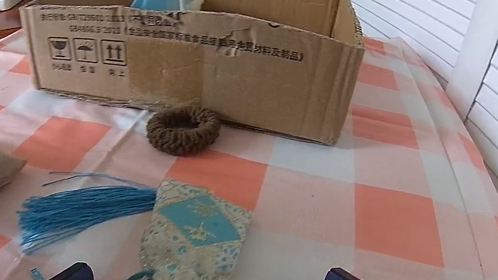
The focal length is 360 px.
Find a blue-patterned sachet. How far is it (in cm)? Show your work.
Pixel: (196, 241)
Edge pixels: (142, 234), (236, 265)
Span in pixels = √((236 − 142)² + (265 − 234)²) = 99 px
Real span ≈ 4.2 cm
Depth = focal length × real span ÷ span in pixels = 360 × 4.2 ÷ 99 = 15.3 cm
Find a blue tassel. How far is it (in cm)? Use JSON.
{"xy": [78, 212], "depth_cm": 18.1}
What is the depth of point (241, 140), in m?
0.242
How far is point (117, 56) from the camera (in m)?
0.237
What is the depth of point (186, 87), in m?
0.239
